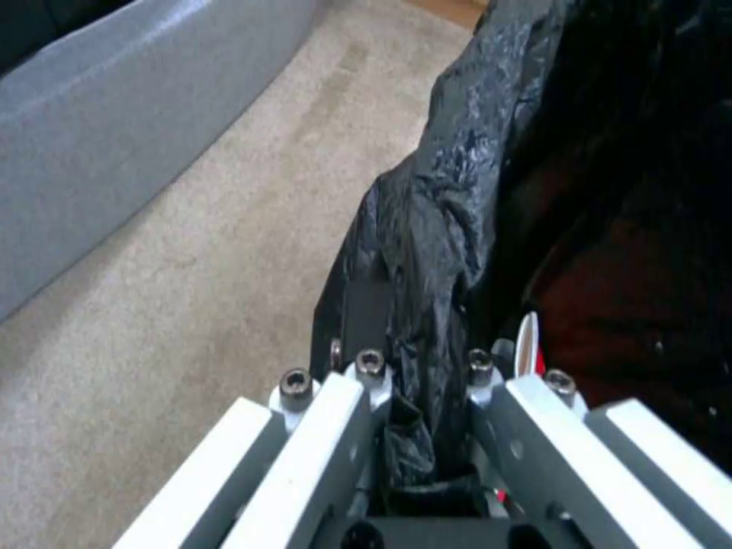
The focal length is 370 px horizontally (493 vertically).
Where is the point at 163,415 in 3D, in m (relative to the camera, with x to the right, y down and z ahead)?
(-0.228, 0.120, 0.415)

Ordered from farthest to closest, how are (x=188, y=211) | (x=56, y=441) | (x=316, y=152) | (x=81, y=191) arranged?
(x=316, y=152)
(x=188, y=211)
(x=81, y=191)
(x=56, y=441)

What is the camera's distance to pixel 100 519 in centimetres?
36.3

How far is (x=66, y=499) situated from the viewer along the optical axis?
0.366 metres

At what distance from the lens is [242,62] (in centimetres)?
59.0

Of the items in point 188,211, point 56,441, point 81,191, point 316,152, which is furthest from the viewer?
point 316,152

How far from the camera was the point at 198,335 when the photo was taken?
46.2 cm

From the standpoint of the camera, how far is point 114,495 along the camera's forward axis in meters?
0.374

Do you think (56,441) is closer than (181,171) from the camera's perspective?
Yes

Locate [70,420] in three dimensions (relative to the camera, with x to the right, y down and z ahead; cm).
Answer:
(-31.9, 11.9, 39.7)

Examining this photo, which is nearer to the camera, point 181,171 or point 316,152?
point 181,171

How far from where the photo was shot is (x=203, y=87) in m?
0.534

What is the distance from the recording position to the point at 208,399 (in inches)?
16.92

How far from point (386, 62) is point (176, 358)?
59.7 centimetres

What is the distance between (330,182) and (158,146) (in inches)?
9.84

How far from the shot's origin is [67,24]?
1.250 feet

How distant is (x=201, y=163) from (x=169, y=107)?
97 mm

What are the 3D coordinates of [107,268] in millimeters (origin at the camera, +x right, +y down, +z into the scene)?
(-338, -5, 482)

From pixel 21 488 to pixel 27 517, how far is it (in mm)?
23

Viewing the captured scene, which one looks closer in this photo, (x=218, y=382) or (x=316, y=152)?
(x=218, y=382)

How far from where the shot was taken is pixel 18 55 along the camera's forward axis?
0.353 metres

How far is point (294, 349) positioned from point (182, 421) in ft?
0.457

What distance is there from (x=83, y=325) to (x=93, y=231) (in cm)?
9.3
